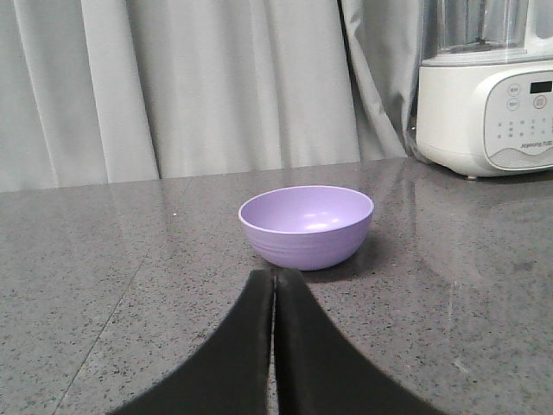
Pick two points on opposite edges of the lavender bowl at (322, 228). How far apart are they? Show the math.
Real size ≈ 11.5 cm
Endpoints: (243, 228), (368, 228)
Size in pixels = 368 - 243 = 125 px
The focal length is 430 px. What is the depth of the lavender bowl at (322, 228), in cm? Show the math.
Distance from the camera = focal length · real size / size in pixels = 430 · 11.5 / 125 = 39.6 cm
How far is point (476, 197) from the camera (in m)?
0.565
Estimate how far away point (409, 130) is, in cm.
79.7
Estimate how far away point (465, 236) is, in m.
0.459
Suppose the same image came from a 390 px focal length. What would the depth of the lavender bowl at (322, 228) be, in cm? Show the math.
Distance from the camera = focal length · real size / size in pixels = 390 · 11.5 / 125 = 35.9 cm
